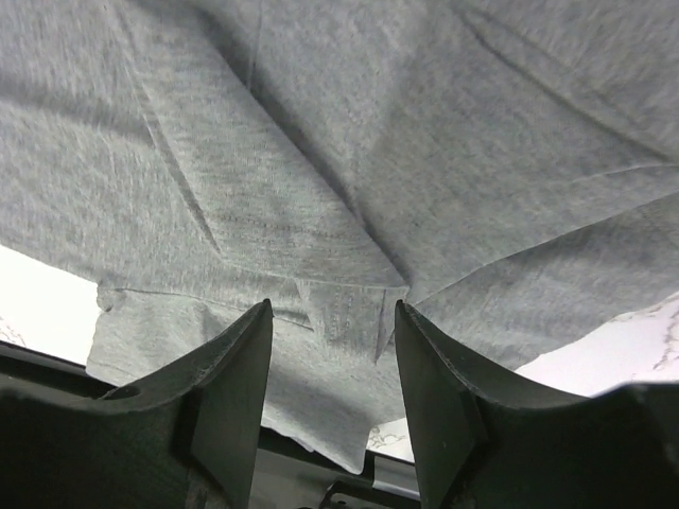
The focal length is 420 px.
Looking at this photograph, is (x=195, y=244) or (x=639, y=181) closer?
(x=639, y=181)

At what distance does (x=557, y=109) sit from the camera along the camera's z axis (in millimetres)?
135

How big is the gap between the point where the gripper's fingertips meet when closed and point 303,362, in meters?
0.10

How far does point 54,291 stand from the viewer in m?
0.23

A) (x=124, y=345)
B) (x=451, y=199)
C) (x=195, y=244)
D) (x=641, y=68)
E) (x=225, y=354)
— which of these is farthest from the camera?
(x=124, y=345)

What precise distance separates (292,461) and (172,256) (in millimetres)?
195

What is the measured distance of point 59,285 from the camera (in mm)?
229

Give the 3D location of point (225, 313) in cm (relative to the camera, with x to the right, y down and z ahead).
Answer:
(-5.9, 3.0, 21.9)

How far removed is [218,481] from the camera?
0.08 m

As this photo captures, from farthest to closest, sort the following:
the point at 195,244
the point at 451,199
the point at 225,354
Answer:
the point at 195,244 > the point at 451,199 > the point at 225,354

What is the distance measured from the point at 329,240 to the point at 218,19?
87 millimetres

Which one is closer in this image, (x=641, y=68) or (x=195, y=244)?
(x=641, y=68)

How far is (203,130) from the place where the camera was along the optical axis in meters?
0.15

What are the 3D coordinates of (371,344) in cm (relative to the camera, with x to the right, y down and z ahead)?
(1.8, 4.5, 21.2)

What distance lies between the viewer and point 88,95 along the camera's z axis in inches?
6.23

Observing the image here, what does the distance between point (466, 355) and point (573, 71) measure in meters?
0.10

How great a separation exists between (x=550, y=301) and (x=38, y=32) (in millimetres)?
222

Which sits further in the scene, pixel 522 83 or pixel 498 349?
pixel 498 349

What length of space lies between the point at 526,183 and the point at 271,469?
0.28m

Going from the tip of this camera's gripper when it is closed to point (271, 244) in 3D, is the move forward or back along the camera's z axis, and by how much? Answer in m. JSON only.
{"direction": "forward", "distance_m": 0.021}

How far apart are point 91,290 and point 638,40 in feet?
0.86

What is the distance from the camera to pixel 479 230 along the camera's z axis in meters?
0.17

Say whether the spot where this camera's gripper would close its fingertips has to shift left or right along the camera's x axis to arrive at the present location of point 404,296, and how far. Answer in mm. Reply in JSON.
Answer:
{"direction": "right", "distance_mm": 33}

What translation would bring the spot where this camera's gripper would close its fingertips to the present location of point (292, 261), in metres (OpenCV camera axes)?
(-0.017, -0.018, 0.025)

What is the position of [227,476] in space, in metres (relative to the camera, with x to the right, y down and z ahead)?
(-0.024, 0.048, 0.090)

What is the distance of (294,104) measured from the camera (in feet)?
0.49

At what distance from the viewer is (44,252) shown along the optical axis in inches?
8.39
